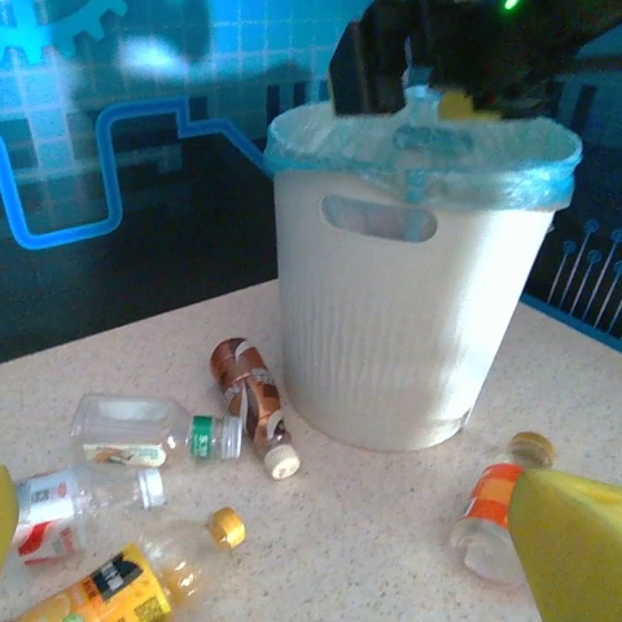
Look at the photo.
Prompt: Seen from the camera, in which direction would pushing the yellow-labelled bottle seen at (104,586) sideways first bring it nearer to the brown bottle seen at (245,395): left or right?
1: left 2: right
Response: 2

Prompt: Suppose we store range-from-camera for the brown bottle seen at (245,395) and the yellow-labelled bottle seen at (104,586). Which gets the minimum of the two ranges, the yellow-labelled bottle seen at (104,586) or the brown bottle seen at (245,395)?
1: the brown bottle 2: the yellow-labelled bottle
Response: 2

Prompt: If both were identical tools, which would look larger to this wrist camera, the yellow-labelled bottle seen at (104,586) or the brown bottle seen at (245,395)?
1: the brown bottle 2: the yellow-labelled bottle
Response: 2

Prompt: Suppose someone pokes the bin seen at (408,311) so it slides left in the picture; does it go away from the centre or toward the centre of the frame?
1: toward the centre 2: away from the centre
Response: 1

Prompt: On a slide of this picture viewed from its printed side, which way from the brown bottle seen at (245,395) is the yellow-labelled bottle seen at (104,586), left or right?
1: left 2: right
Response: 1

